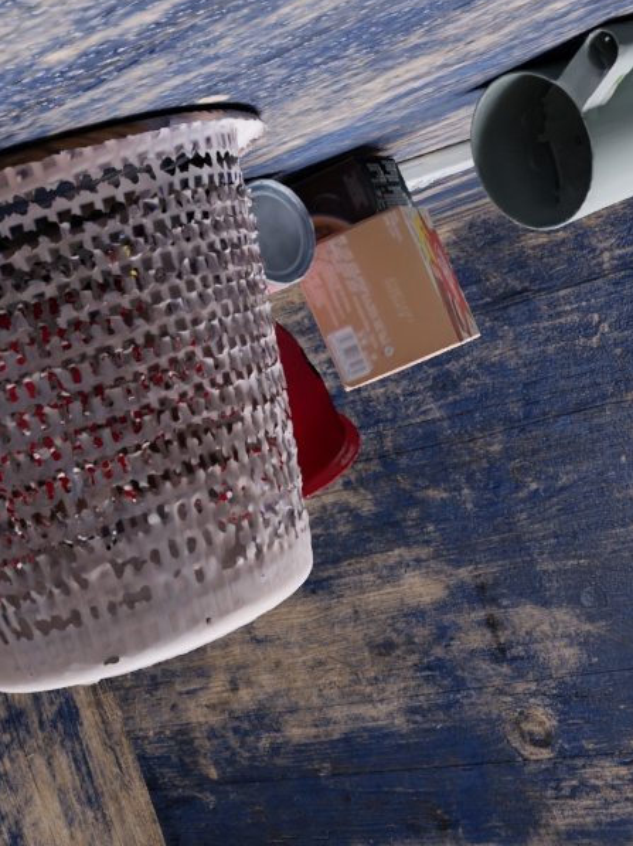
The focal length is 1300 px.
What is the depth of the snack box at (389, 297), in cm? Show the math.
Opposite edges: (353, 224), (414, 365)
Physical size ≈ 9.7 cm
Size in the image = √((414 - 353)² + (365 - 224)²) = 154 px
Depth = focal length × physical size / size in the image = 1300 × 9.7 / 154 = 81.9 cm
